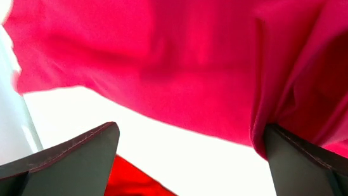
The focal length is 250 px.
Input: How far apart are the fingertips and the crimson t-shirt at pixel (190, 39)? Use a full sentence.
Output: The distance from the fingertips to the crimson t-shirt at pixel (190, 39) is 6.0 cm.
